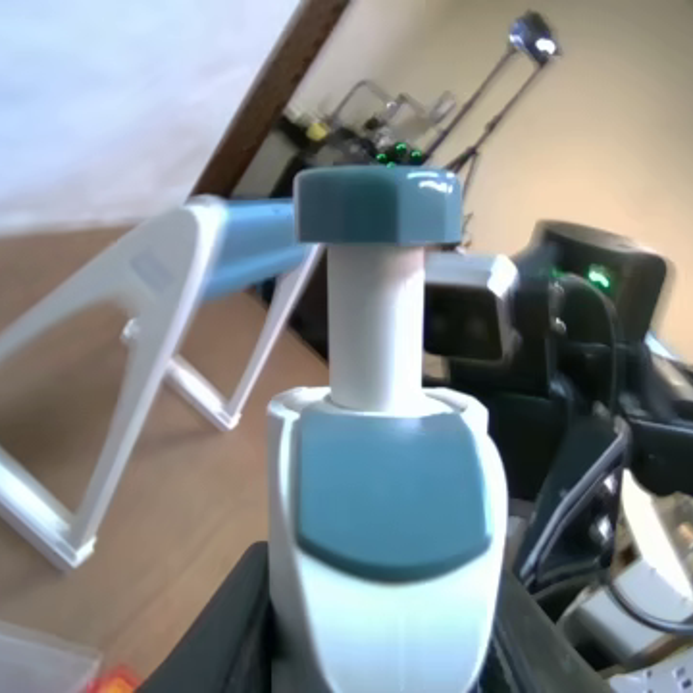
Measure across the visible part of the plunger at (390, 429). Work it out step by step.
True size ≈ 2.5 cm
Endpoints: (270, 429), (486, 429)
Size in the image = 486 − 270 = 216 px
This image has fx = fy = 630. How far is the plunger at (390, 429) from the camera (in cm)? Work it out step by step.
Depth = focal length × true size ÷ size in the image = 630 × 2.5 ÷ 216 = 7.3 cm
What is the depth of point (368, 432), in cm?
7.2
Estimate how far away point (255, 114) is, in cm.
109.9
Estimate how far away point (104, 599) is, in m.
0.463
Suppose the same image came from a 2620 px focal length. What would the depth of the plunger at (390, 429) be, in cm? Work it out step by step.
Depth = focal length × true size ÷ size in the image = 2620 × 2.5 ÷ 216 = 30.3 cm
